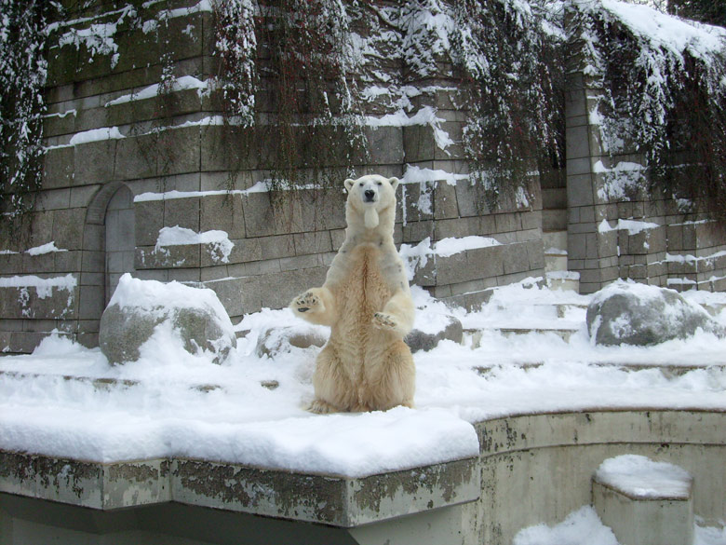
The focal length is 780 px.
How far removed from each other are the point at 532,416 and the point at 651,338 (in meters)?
1.94

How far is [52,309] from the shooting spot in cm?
717

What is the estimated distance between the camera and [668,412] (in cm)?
464

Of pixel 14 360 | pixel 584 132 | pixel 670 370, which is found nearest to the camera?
pixel 670 370

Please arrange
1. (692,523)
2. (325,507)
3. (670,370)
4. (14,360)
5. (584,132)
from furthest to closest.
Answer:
(584,132), (14,360), (670,370), (692,523), (325,507)

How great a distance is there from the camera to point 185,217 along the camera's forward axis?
625cm

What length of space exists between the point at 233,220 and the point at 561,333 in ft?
9.34

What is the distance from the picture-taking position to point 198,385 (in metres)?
4.55

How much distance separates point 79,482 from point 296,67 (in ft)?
13.1

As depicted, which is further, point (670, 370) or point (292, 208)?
point (292, 208)

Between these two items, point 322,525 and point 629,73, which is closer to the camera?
point 322,525

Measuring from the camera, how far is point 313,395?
4770mm

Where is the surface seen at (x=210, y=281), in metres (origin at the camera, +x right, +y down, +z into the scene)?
(-1.22, 0.07, 6.20)

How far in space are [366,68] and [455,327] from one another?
2.79 metres

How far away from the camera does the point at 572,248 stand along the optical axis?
9336mm

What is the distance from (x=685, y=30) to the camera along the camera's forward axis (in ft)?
31.3

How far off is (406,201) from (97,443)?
4.48 m

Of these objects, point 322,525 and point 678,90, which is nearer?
point 322,525

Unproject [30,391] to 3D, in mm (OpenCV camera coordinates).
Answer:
(-2201, 788, 5137)

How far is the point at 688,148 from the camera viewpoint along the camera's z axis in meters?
9.51

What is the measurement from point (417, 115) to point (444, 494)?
183 inches

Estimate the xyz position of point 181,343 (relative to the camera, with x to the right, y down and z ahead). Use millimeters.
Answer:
(-1170, 455, 4992)

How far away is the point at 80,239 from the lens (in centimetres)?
701
